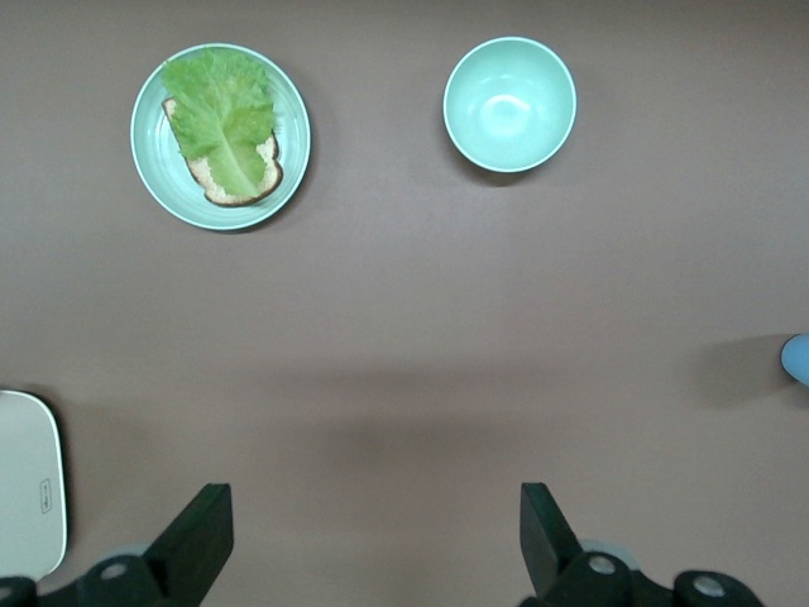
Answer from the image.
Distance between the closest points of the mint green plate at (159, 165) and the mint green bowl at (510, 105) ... 14.5 centimetres
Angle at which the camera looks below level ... 84°
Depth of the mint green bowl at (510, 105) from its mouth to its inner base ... 4.1 centimetres
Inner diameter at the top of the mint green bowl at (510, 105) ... 12.2 centimetres
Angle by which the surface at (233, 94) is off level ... 15°
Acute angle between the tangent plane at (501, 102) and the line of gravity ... 80°
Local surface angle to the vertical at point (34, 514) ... 69°
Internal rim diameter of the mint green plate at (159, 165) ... 18.5 centimetres
